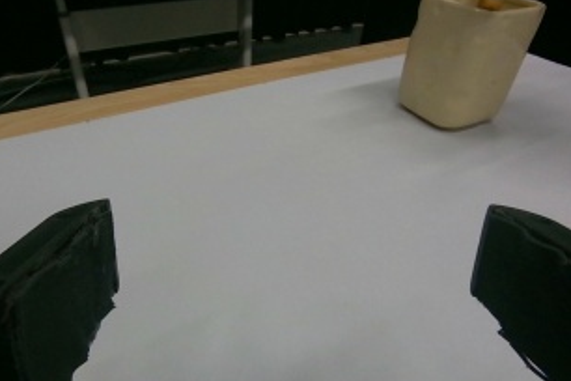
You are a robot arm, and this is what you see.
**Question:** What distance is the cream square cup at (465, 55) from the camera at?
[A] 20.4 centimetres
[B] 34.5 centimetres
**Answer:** B

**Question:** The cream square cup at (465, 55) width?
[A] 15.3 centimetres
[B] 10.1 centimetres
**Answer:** B

